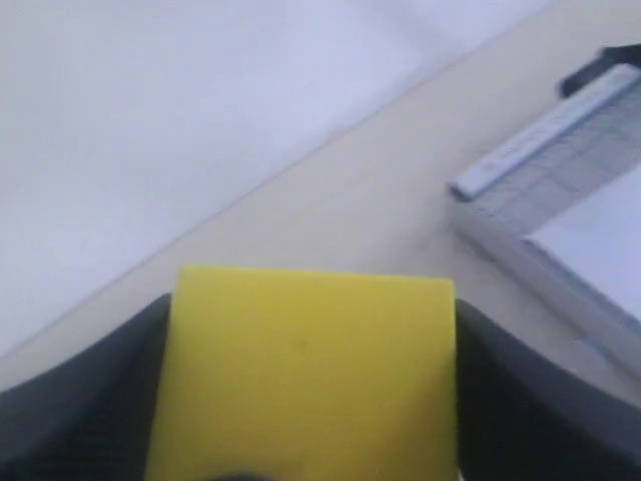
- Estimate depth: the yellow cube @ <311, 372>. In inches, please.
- 4.0 inches
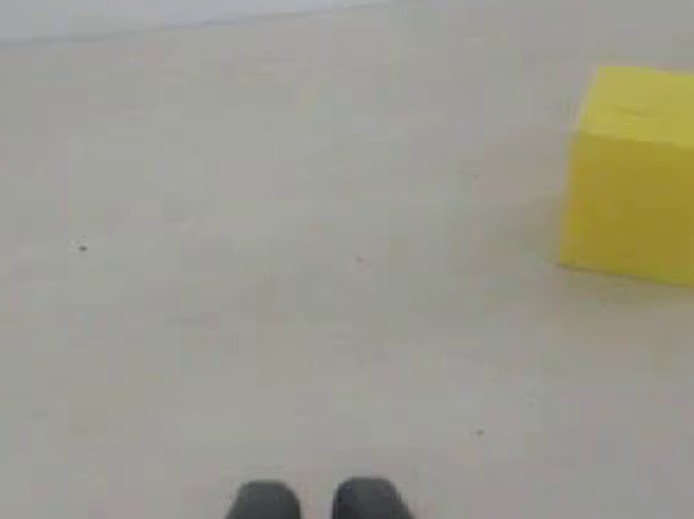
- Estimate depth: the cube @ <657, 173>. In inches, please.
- 16.3 inches
